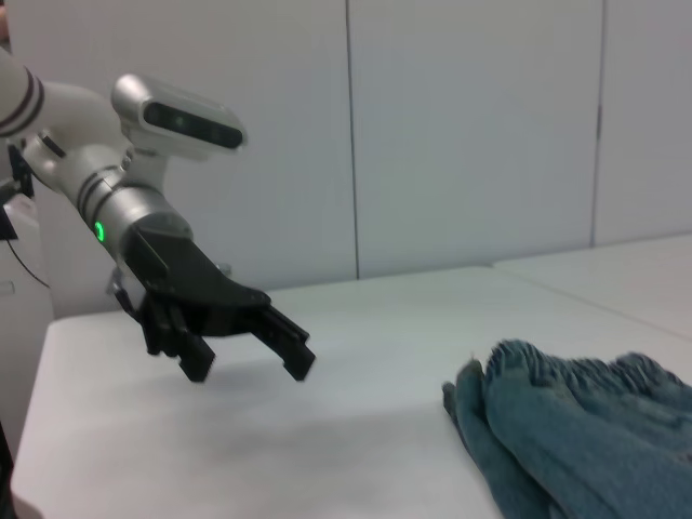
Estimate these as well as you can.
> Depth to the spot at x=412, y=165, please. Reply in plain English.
The spot at x=412, y=165 is at a depth of 35.4 in.
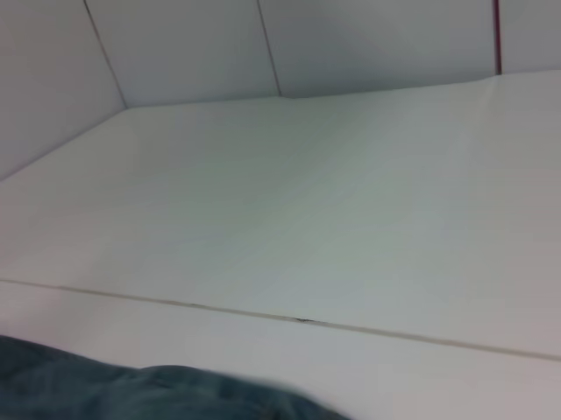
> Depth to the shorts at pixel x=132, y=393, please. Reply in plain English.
The shorts at pixel x=132, y=393 is at a depth of 16.0 in.
